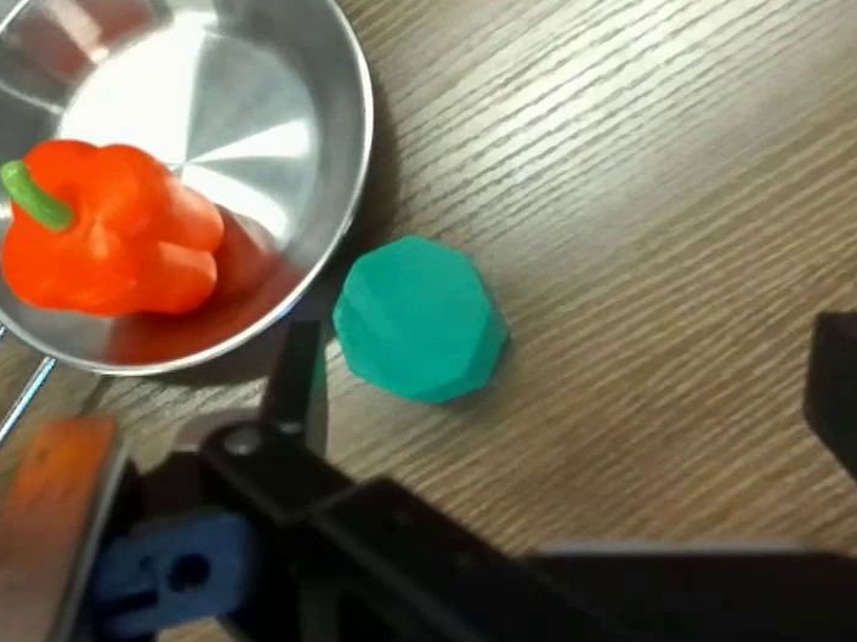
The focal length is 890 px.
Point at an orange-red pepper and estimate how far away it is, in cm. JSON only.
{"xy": [109, 229], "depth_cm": 21.9}
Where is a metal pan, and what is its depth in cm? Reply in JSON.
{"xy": [316, 57], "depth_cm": 26.9}
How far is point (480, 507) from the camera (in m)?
0.24
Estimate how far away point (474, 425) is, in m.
0.25
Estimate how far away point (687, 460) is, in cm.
23.2
